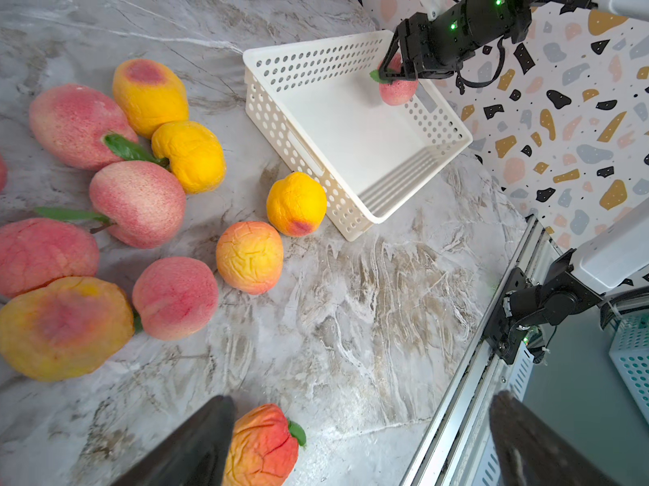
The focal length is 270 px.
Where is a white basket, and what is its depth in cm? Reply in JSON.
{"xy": [372, 149], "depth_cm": 50.0}
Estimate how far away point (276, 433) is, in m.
0.231
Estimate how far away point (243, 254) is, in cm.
26.1
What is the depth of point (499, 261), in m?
0.578
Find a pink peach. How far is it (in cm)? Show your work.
Location: (175, 287)
Endpoints: (160, 259), (191, 333)
Apparent size = sqrt((191 - 160)**2 + (333 - 259)**2) = 80 px
Real size ~ 6.5 cm
Depth = focal length * real size / apparent size = 270 * 6.5 / 80 = 21.9 cm
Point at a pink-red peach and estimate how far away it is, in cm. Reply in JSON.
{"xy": [37, 250], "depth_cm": 19.8}
